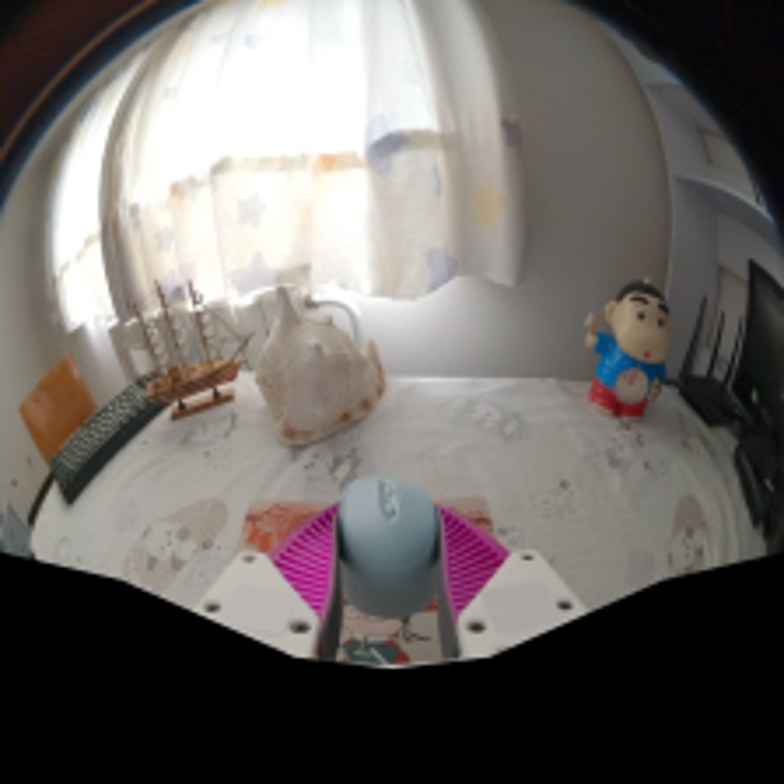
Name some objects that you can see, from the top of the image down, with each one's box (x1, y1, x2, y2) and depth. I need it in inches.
cartoon boy figurine: [584, 280, 672, 420], 13.8 in
wooden model ship: [133, 284, 252, 420], 16.3 in
large seashell: [256, 287, 385, 444], 14.1 in
orange patterned mat: [242, 497, 494, 665], 11.3 in

